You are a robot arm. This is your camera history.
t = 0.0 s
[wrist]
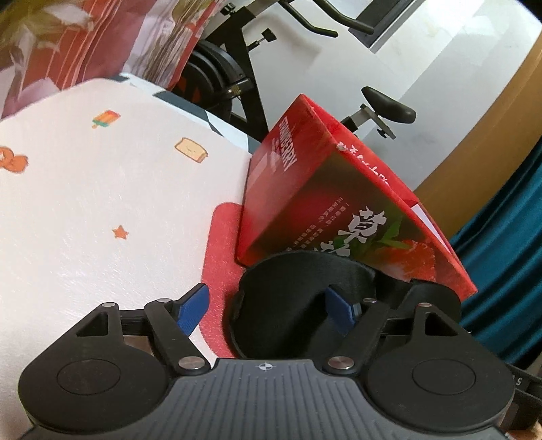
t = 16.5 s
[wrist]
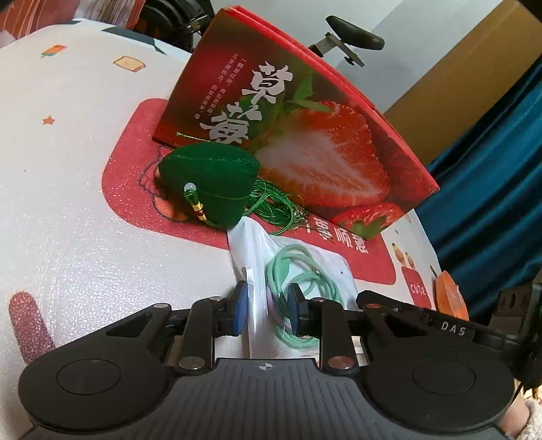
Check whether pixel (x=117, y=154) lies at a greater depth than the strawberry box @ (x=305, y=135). no
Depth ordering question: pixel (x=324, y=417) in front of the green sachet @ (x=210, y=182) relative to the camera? yes
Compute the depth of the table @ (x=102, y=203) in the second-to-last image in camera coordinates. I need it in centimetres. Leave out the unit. 16
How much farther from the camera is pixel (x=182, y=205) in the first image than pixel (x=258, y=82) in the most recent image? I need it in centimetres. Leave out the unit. 6
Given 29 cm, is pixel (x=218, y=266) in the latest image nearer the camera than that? yes
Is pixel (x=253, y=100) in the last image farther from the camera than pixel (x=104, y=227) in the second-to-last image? yes
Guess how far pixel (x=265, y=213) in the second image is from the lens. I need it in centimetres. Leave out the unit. 23
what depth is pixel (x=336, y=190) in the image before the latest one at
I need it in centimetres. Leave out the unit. 17
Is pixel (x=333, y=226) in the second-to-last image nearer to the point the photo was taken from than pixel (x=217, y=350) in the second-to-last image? no
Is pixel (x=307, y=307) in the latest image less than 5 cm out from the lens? no
